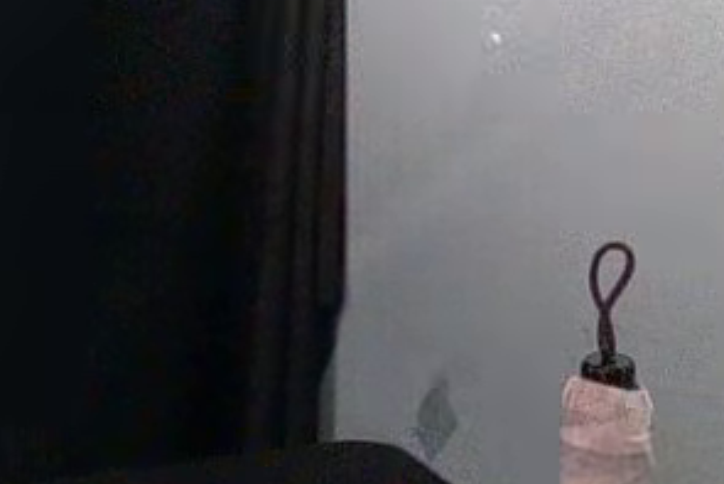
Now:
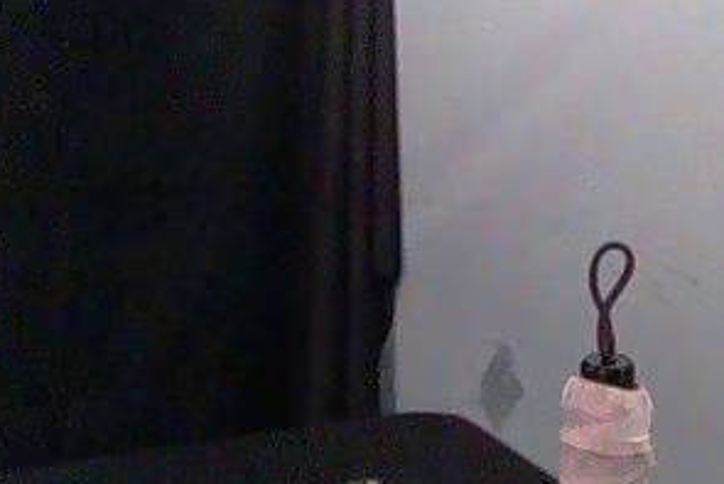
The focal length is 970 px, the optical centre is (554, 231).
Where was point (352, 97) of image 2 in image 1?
[301, 128]
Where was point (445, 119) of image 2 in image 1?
[392, 155]
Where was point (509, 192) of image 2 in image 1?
[450, 231]
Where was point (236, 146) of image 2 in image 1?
[185, 172]
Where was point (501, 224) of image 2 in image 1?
[442, 261]
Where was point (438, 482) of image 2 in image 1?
out of view
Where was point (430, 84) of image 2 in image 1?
[379, 120]
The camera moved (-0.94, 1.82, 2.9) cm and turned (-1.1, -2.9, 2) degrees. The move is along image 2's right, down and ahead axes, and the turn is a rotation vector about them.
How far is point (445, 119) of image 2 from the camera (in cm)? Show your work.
Same point in image 1: (392, 155)
Lens distortion: small
With the camera's turn undone = (392, 155) rotated by (1.1, 2.9, -2) degrees = (439, 142)
Disparity in y = 142 − 119 = 23 px
Pixels from centre = 142 − 231 = -89 px
Depth = (focal length × move down − pixels from centre × move ahead) / disparity = (970 × 1.82 − (-89) × 2.9) / 23 = (1765.4 − (-258.1)) / 23 = 2023.5 / 23 = 88.0 cm
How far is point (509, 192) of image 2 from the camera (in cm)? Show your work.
Same point in image 1: (450, 231)
Lens distortion: small
With the camera's turn undone = (450, 231) rotated by (1.1, 2.9, -2) degrees = (499, 215)
Disparity in y = 215 − 192 = 23 px
Pixels from centre = 215 − 231 = -16 px
Depth = (focal length × move down − pixels from centre × move ahead) / disparity = (970 × 1.82 − (-16) × 2.9) / 23 = (1765.4 − (-46.4)) / 23 = 1811.8 / 23 = 78.8 cm
